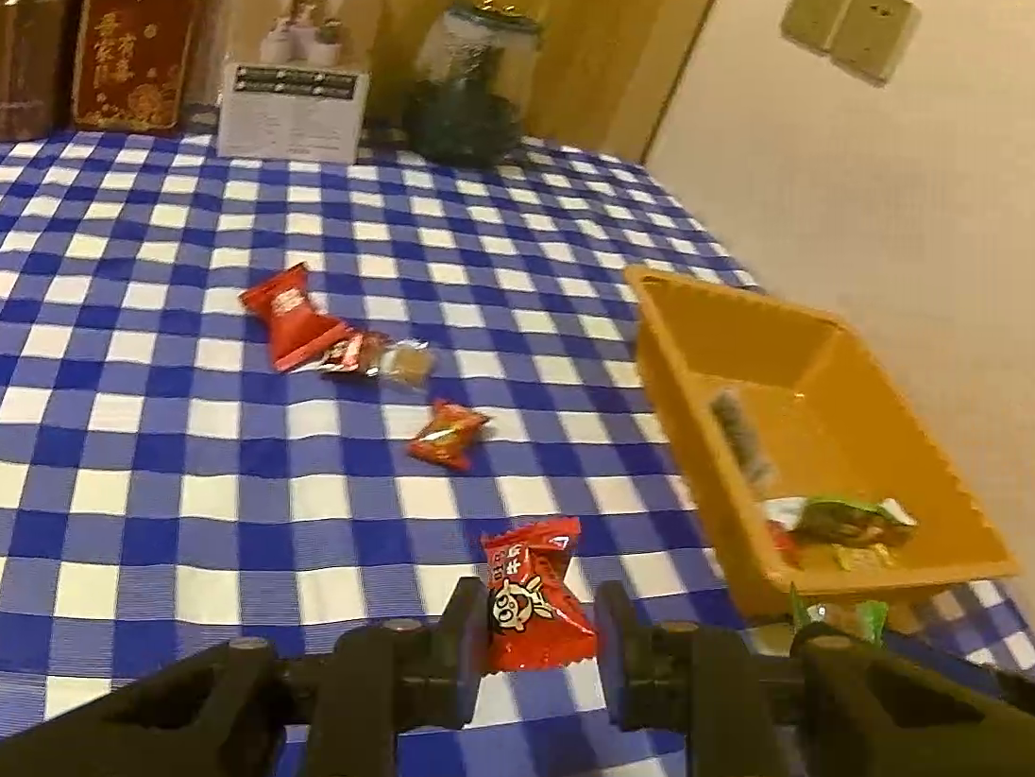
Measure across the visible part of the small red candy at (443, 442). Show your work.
Actual size ~ 3.6 cm
Opposite edges: (433, 464), (462, 405)
Size in pixels = sqrt((462 - 433)**2 + (464 - 405)**2) = 66 px
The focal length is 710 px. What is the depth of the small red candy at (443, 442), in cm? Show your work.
Depth = focal length * actual size / size in pixels = 710 * 3.6 / 66 = 38.7 cm
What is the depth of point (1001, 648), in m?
0.391
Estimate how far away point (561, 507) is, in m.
0.375
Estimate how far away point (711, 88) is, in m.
0.759
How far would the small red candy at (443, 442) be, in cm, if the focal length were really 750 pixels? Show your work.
Depth = focal length * actual size / size in pixels = 750 * 3.6 / 66 = 40.9 cm
